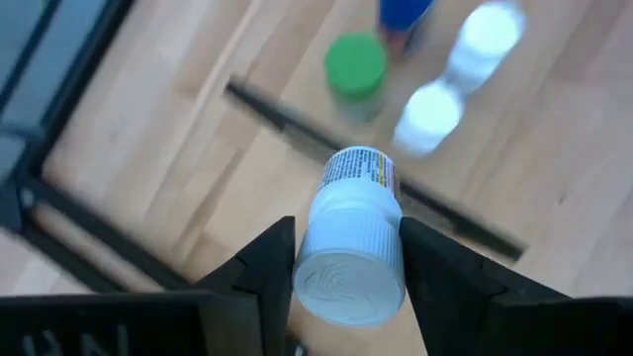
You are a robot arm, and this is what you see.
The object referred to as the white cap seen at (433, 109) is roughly 64 mm long.
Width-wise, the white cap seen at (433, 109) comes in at 37 mm.
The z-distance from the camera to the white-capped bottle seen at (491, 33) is 231 mm.
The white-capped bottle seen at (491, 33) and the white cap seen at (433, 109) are 69 mm apart.
